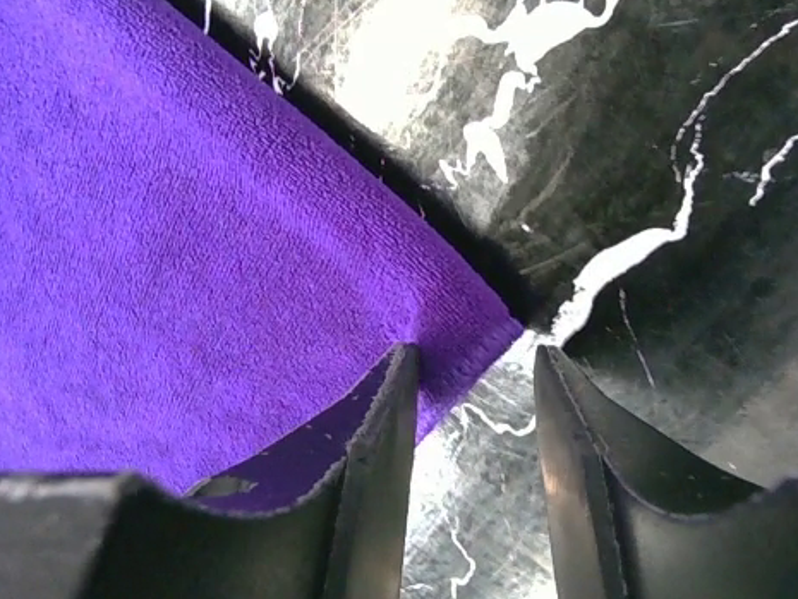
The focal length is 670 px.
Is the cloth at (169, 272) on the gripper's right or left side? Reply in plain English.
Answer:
Relative to the gripper, the cloth at (169, 272) is on the left.
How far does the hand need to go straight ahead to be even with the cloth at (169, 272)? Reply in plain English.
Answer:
The forward offset of the cloth at (169, 272) from the gripper's fingertips along the approach axis is 0.038m.
